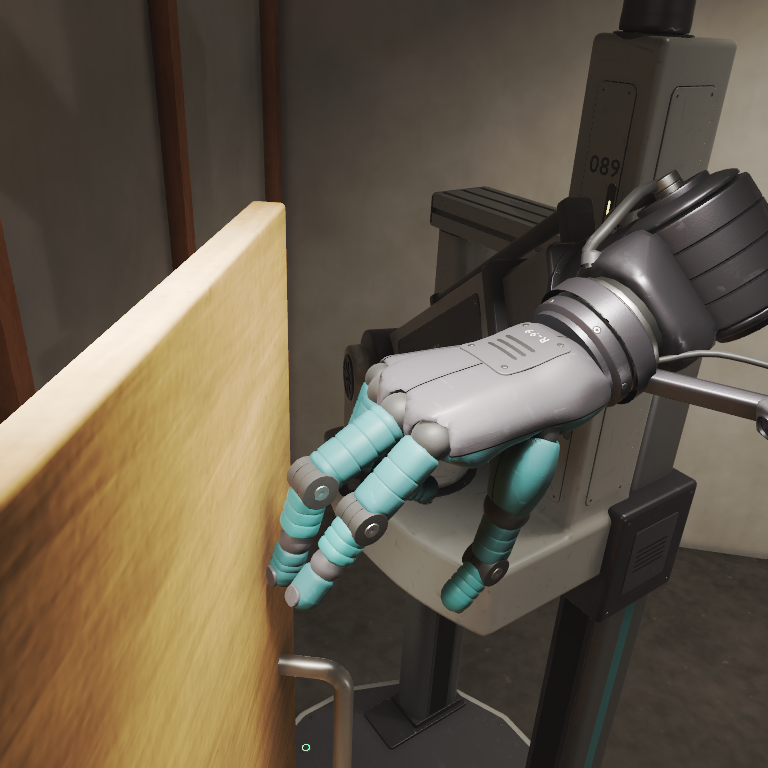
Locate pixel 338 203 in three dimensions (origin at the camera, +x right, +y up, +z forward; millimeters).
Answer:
(-133, 528, 2134)

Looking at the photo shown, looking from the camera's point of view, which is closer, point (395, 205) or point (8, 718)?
point (8, 718)

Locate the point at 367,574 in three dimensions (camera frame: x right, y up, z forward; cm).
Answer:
(-5.1, -59.3, 227.1)

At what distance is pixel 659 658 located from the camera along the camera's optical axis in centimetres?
202.1

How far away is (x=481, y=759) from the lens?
1.450 metres

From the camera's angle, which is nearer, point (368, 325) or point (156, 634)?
point (156, 634)

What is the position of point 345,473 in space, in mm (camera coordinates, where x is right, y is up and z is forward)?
(-15, -36, 292)

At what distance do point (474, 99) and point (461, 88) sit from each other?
4.5 cm

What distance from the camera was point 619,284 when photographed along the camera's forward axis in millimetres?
341

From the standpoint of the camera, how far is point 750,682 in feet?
6.433

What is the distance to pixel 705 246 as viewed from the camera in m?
0.342

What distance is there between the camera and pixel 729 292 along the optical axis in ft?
1.128

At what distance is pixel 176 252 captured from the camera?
1.559 m

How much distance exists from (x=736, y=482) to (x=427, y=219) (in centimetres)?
128.1

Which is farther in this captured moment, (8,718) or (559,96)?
(559,96)

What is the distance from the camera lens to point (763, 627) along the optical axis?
2.142m

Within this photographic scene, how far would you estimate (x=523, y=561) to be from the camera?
2.595 ft

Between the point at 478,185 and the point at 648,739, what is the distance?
1.501 meters

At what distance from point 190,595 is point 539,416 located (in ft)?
0.529

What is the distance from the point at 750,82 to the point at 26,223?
1.695 m

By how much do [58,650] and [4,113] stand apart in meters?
1.072

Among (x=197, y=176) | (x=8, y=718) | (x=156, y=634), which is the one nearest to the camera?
(x=8, y=718)

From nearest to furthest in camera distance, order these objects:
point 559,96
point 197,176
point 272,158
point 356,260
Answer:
point 197,176 → point 559,96 → point 272,158 → point 356,260
